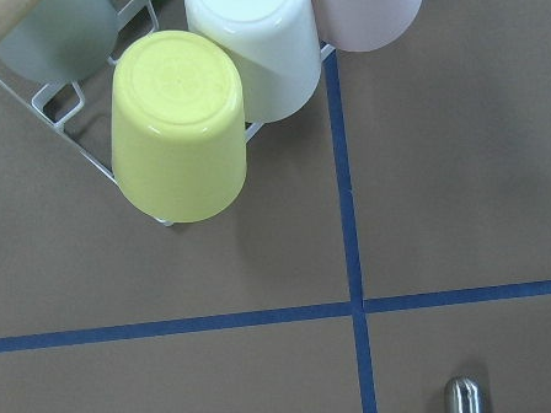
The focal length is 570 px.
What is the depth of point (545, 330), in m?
0.404
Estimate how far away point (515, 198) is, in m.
0.412
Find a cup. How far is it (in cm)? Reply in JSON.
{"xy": [177, 124], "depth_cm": 25.3}
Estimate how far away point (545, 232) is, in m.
0.410
